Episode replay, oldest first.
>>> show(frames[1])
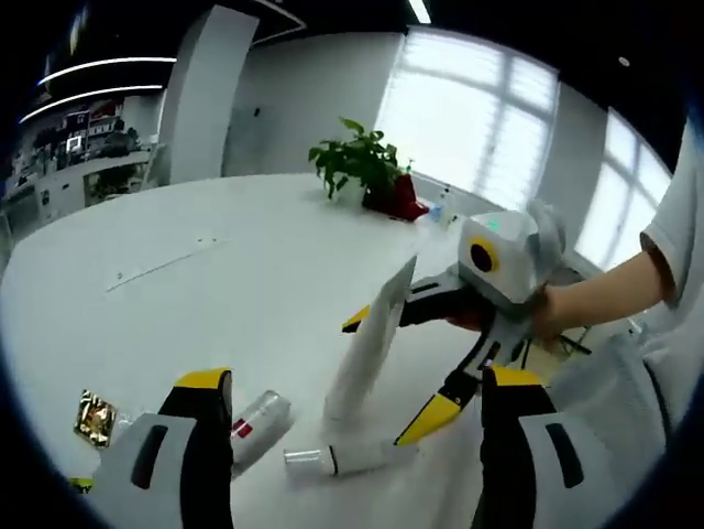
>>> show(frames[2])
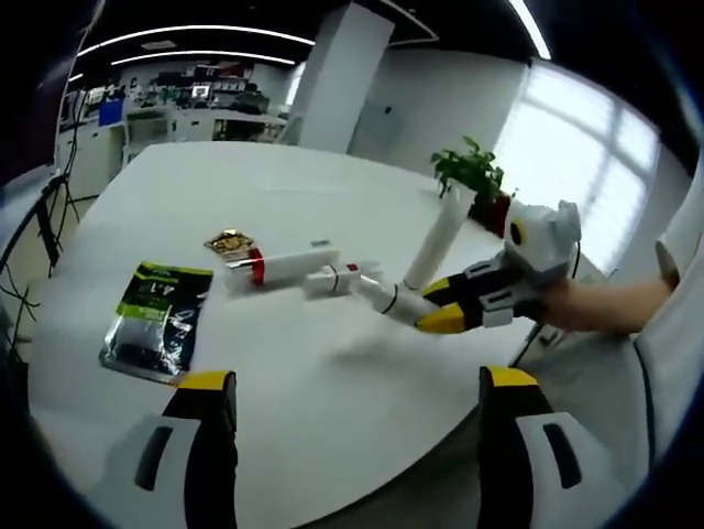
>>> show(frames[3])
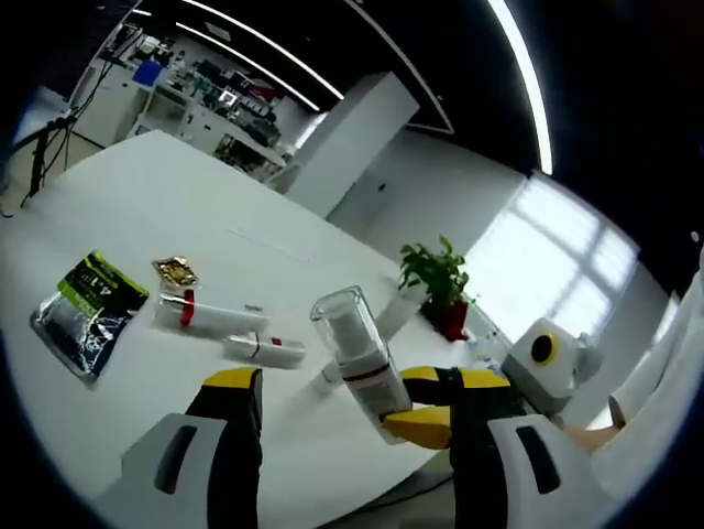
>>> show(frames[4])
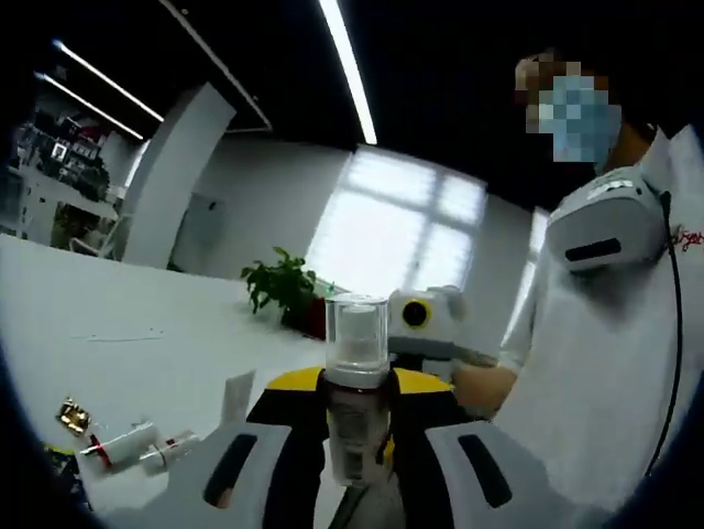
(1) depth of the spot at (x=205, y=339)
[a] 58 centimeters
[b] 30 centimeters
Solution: a
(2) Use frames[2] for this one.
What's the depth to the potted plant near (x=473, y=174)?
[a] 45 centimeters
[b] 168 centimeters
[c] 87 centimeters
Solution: c
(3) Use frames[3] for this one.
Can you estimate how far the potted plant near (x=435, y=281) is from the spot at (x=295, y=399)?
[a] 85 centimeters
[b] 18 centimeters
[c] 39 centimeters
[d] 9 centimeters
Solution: a
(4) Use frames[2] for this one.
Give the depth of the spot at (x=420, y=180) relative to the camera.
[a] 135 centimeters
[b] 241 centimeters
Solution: a
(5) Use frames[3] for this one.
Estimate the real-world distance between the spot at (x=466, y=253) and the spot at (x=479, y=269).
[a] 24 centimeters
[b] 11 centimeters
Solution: a
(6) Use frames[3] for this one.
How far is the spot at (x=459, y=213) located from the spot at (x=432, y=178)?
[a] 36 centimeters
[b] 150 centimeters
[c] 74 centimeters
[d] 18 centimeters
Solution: c
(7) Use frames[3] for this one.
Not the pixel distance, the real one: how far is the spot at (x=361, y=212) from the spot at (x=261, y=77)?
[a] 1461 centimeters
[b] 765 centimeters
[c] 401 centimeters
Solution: c
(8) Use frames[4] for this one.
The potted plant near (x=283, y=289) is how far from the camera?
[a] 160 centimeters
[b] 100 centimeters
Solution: b
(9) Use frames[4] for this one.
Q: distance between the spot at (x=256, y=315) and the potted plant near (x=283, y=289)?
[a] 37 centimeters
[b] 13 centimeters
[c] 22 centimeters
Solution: c
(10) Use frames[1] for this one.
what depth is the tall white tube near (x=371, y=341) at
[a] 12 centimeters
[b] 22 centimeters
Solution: a
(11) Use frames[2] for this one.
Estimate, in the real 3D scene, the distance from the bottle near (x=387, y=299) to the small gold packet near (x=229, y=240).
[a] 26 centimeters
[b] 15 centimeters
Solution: a
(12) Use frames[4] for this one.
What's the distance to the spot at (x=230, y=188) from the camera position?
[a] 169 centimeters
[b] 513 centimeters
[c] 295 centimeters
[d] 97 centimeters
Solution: c
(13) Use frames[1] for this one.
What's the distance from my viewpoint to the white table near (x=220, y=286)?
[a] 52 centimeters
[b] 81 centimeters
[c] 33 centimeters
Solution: c
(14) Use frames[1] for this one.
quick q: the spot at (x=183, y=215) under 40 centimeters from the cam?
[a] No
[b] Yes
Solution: a
